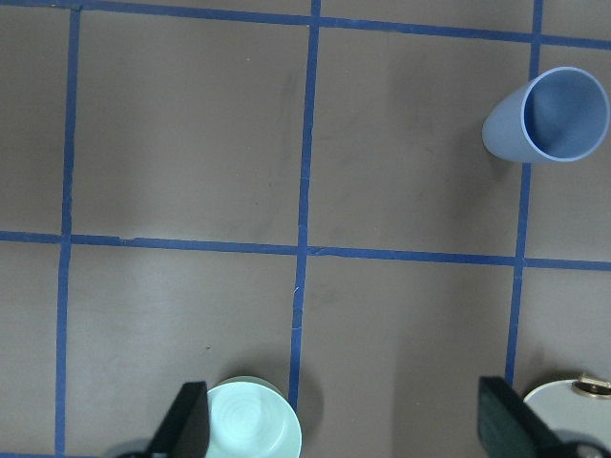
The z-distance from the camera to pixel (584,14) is 47.1 centimeters.
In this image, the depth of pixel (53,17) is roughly 44.6 centimeters.
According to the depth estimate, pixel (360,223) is 47.2 centimeters from the camera.
